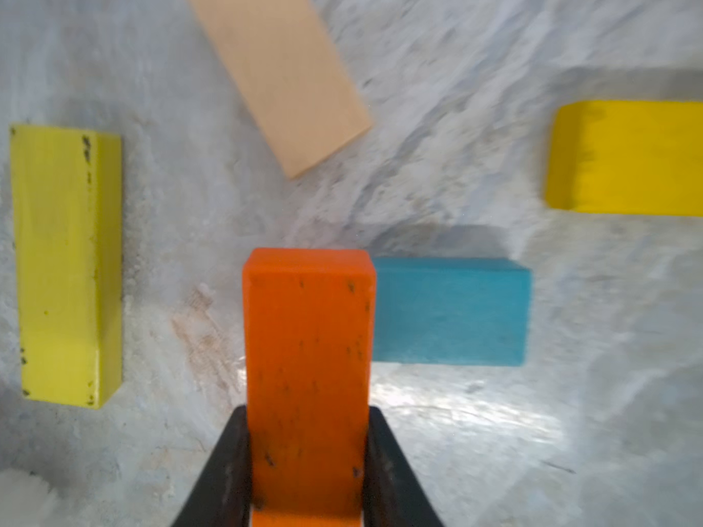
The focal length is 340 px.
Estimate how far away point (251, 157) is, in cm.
11.7
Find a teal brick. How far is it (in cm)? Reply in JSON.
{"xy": [448, 312], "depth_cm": 10.6}
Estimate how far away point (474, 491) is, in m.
0.131
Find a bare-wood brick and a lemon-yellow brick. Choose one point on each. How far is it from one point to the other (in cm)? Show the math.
Bare-wood brick: pixel (278, 51), depth ≈ 9.8 cm
Lemon-yellow brick: pixel (66, 264), depth ≈ 11.2 cm
Difference across the image ≈ 9.1 cm
Depth difference = 11.2 − 9.8 = 1.4 cm
Straight-line distance = √(difference across the image² + depth difference²) = √(9.1² + 1.4²) = 9.2 cm
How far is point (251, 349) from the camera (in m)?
0.078
